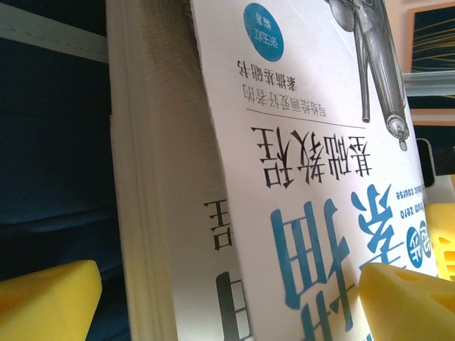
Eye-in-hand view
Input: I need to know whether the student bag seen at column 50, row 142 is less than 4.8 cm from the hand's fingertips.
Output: Nope.
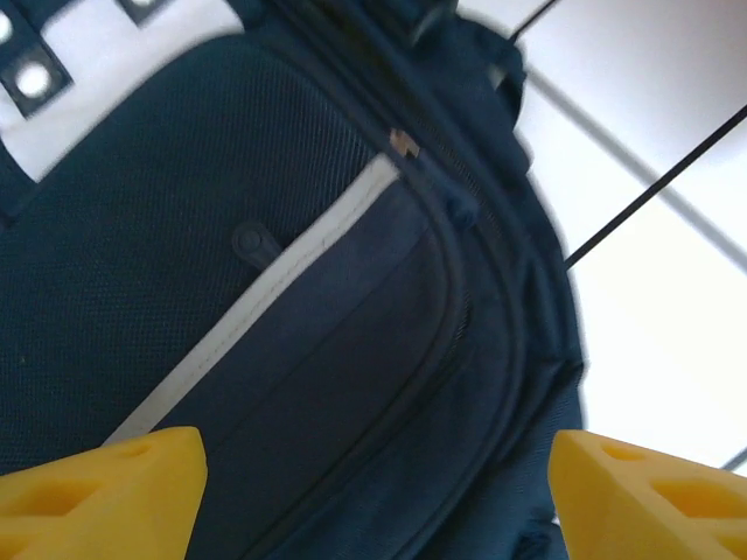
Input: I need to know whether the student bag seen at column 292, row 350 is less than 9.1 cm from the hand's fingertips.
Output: Yep.
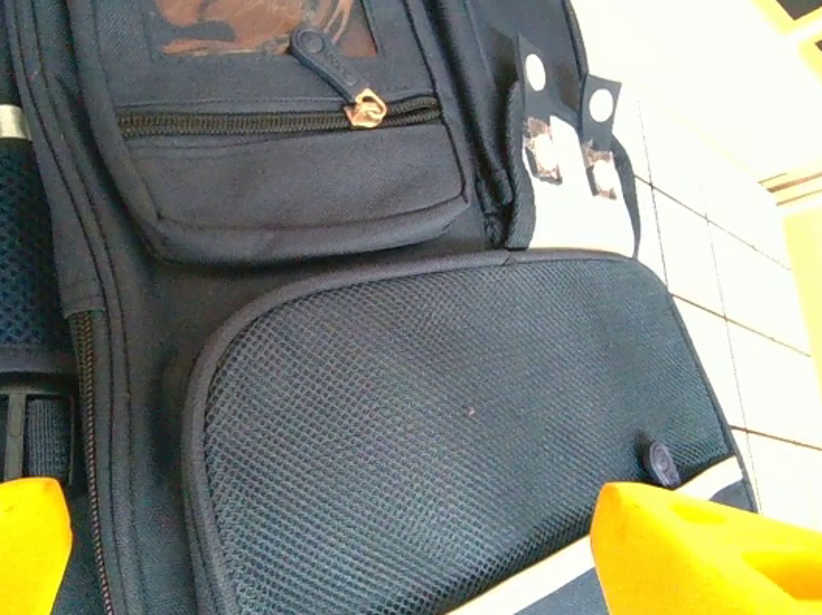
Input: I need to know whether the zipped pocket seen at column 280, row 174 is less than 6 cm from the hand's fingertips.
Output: Nope.
